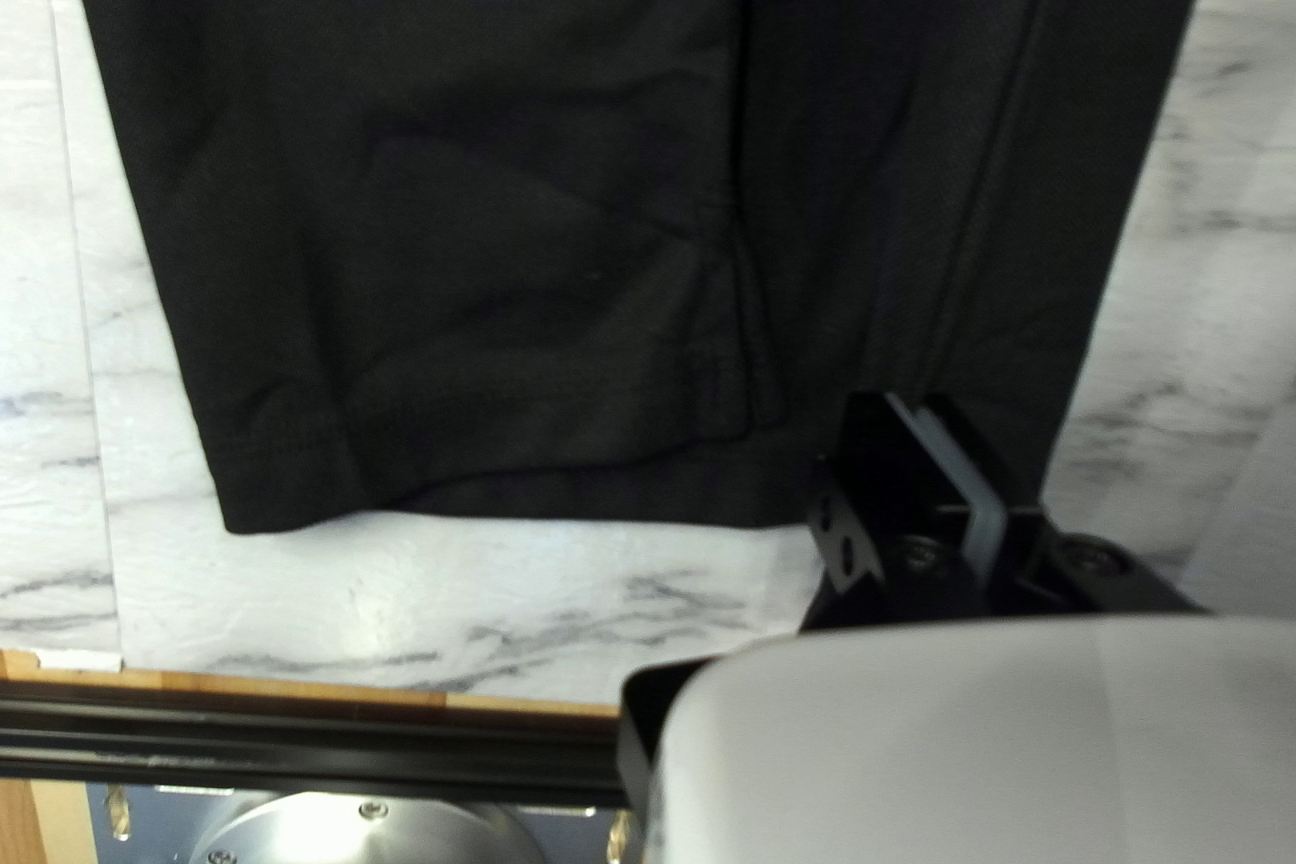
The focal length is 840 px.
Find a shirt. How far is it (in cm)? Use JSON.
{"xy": [496, 304], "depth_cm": 19.8}
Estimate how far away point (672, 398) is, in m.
0.206
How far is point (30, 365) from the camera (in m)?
0.206
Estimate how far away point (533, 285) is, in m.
0.196
